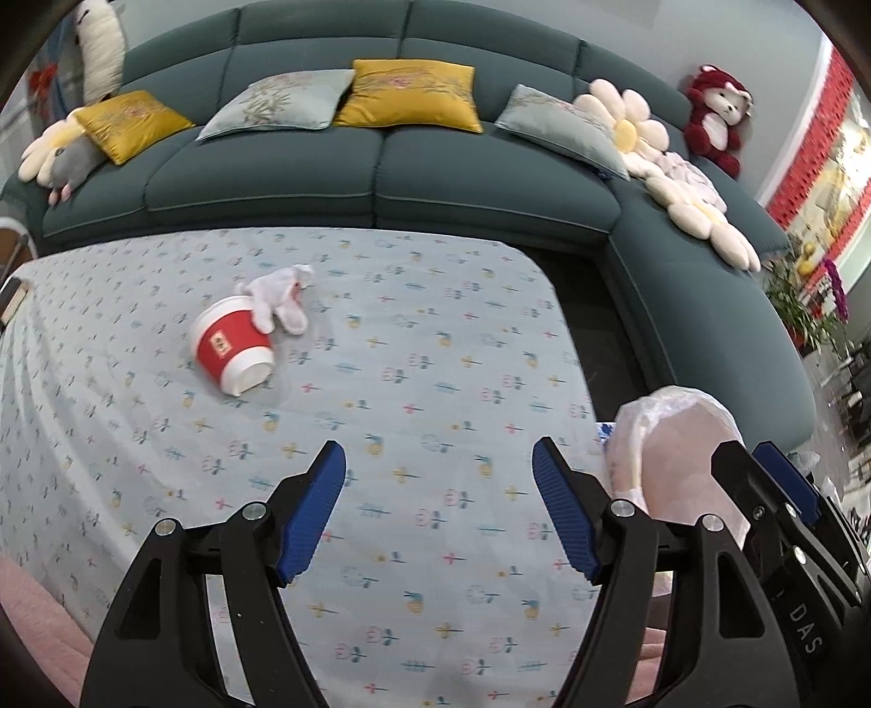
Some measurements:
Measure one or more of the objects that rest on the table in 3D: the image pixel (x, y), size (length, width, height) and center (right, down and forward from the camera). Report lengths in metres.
- red paper cup: [225, 341]; [0.091, 0.075, 0.042]; [-0.195, -0.003, 0.280] m

